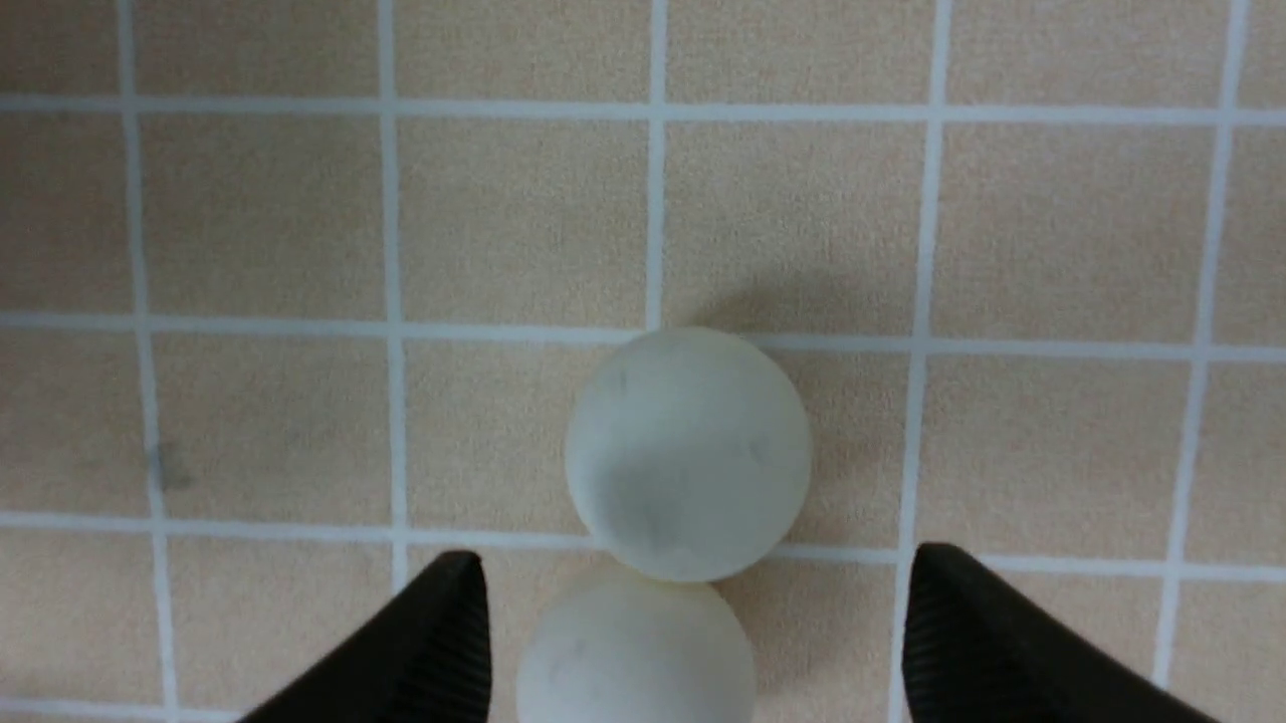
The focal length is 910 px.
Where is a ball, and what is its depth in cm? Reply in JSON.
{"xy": [689, 445], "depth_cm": 12.9}
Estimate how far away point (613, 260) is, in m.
0.16
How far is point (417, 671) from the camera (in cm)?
9.1
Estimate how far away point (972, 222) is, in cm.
15.7
